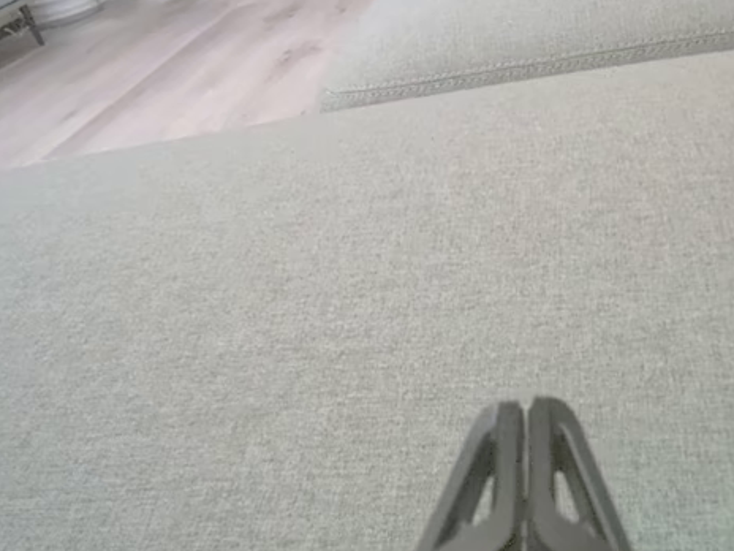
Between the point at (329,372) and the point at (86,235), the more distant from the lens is the point at (86,235).
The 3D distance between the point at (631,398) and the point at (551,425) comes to 129 mm.
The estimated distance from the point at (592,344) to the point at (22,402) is 199 mm.
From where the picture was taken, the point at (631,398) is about 210 mm away.
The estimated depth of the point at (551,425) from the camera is 93 mm.
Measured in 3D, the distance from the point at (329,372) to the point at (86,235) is 193 mm.
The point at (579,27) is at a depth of 620 mm.
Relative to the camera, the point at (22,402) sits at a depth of 295 mm.
